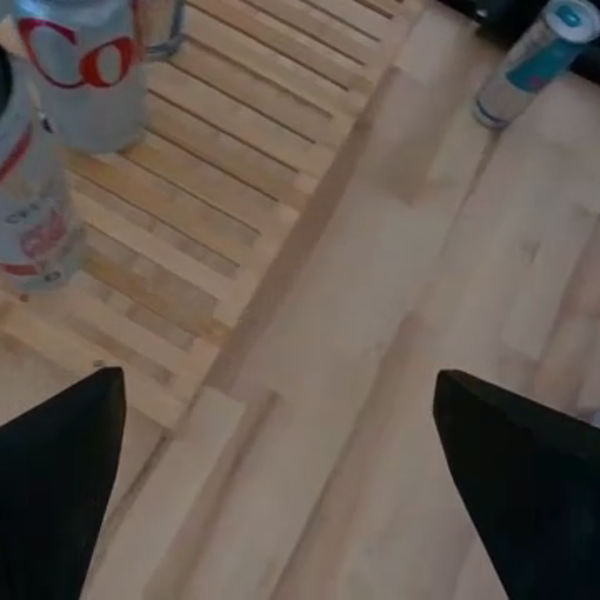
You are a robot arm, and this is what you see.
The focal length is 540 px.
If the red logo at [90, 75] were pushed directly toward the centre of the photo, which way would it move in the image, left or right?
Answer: Right
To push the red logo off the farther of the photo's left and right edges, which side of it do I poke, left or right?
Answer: Left
